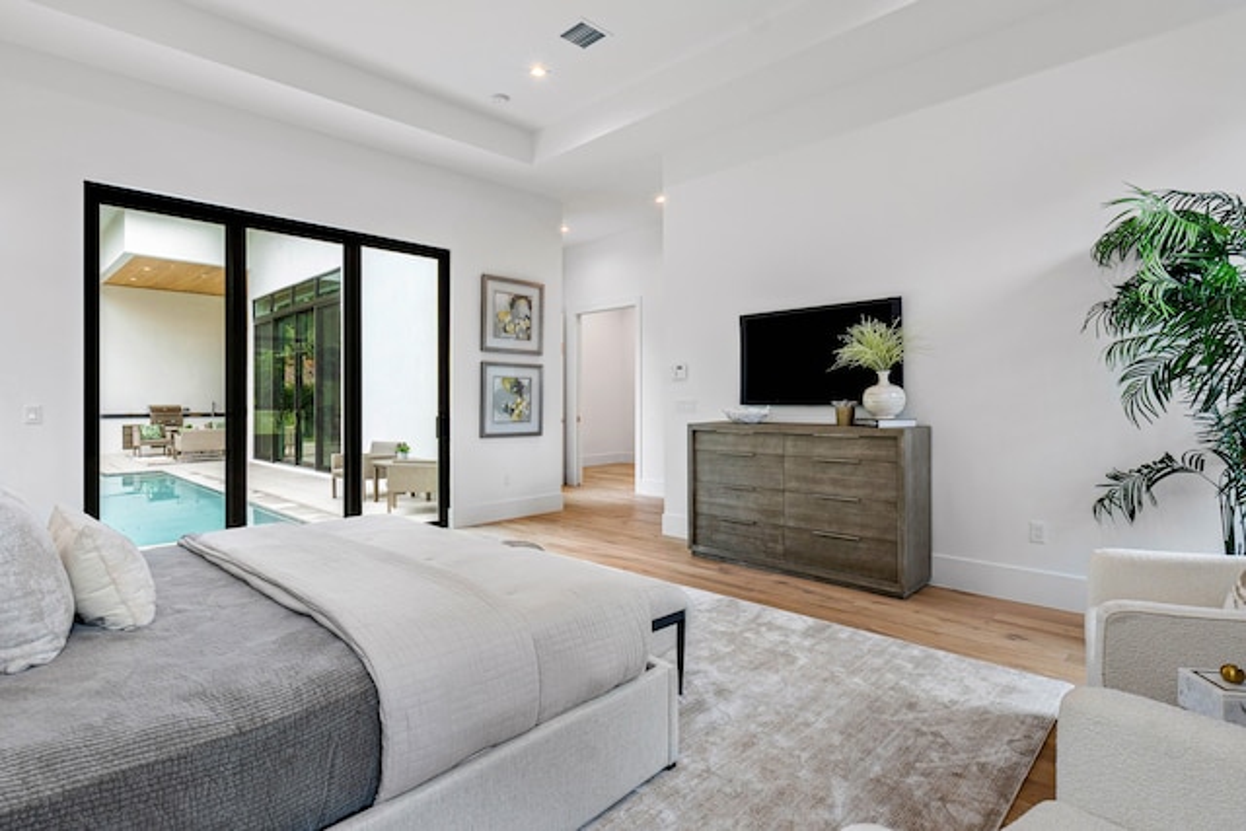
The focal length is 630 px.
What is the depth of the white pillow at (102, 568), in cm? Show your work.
Opposite edges: (83, 512), (123, 630)
Physical size ≈ 30.1 cm
Apparent size = sqrt((123 - 83)^2 + (630 - 512)^2) = 125 px
Distance = focal length * physical size / apparent size = 630 * 30.1 / 125 = 151.7 cm
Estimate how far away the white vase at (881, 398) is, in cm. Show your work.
Opposite edges: (884, 370), (884, 419)
Physical size ≈ 29.8 cm
Apparent size = 419 - 370 = 49 px
Distance = focal length * physical size / apparent size = 630 * 29.8 / 49 = 383.1 cm
